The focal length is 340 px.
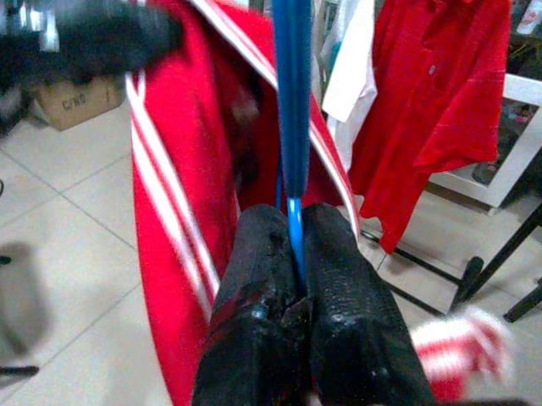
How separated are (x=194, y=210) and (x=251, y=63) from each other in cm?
6.1

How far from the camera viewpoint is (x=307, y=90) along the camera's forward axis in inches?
2.47

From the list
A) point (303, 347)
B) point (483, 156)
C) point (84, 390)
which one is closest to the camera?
point (303, 347)

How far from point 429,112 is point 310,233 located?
0.582 m

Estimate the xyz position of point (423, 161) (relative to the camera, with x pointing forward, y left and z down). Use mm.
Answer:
(581, -254, -63)

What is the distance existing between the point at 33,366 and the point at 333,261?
1.070m

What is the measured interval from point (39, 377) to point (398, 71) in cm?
106.6

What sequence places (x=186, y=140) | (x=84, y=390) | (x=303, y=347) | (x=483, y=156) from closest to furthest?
(x=303, y=347), (x=186, y=140), (x=483, y=156), (x=84, y=390)

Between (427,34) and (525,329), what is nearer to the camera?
(427,34)

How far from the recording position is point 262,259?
0.068 meters

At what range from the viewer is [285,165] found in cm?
7.1

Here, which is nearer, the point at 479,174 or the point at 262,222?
the point at 262,222

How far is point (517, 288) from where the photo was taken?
100.6 cm

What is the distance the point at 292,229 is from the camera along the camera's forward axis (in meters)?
0.080

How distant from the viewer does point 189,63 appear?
0.124m

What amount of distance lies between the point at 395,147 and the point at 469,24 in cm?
23.0

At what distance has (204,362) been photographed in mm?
56

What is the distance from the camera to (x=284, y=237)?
0.255ft

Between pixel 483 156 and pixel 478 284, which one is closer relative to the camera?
pixel 483 156

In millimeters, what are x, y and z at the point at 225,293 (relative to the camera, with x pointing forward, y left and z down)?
(63, 9, 17)

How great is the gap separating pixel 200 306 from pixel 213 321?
0.148ft

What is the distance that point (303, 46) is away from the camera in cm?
5.7

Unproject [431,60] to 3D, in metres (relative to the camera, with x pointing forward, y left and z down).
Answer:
(0.572, -0.264, -0.232)
